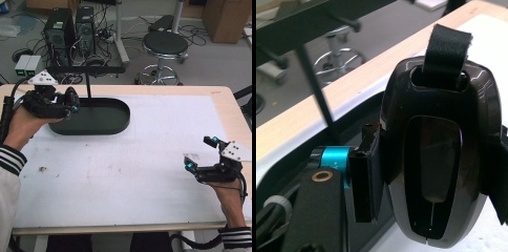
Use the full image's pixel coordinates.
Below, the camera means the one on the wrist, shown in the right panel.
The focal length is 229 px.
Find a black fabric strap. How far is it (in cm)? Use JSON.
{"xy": [444, 46], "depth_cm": 7.1}
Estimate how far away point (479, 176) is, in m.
0.083
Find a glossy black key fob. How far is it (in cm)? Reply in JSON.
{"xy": [438, 152], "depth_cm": 8.4}
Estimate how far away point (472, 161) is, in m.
0.081
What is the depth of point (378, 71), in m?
0.473
